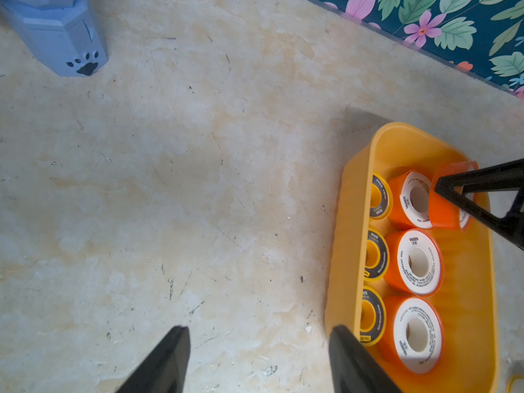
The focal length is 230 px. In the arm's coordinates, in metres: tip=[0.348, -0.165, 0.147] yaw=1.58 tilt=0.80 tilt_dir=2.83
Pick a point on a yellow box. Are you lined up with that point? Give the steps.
Yellow box: at (457, 386)
Going straight down, the gripper lands at: (219, 303)
Offset right in the image ~ 0.216 m
Offset up in the image ~ -0.071 m
Image right, in the arm's axes = (cos(yaw), sin(yaw)) = (cos(1.58), sin(1.58)) = (-0.009, 1.000)
Image up, in the arm's axes = (-sin(yaw), cos(yaw)) = (-1.000, -0.009)
Move = offset right * image right + offset up * image up = 0.216 * (-0.009, 1.000) + (-0.071) * (-1.000, -0.009) = (0.069, 0.217) m
New position = tip + move = (0.348, -0.165) + (0.069, 0.217) = (0.417, 0.052) m
Length of the move = sqrt(0.069**2 + 0.217**2) = 0.228 m
Lined up (within 0.02 m)? 0.228 >= 0.02, so no
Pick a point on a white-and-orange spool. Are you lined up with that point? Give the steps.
White-and-orange spool: at (411, 185)
Going straight down, the gripper lands at: (219, 303)
Offset right in the image ~ 0.209 m
Offset up in the image ~ 0.116 m
Image right, in the arm's axes = (cos(yaw), sin(yaw)) = (cos(1.58), sin(1.58)) = (-0.009, 1.000)
Image up, in the arm's axes = (-sin(yaw), cos(yaw)) = (-1.000, -0.009)
Move = offset right * image right + offset up * image up = 0.209 * (-0.009, 1.000) + 0.116 * (-1.000, -0.009) = (-0.118, 0.208) m
New position = tip + move = (0.348, -0.165) + (-0.118, 0.208) = (0.230, 0.043) m
Length of the move = sqrt((-0.118)**2 + 0.208**2) = 0.239 m
Lined up (within 0.02 m)? 0.239 >= 0.02, so no
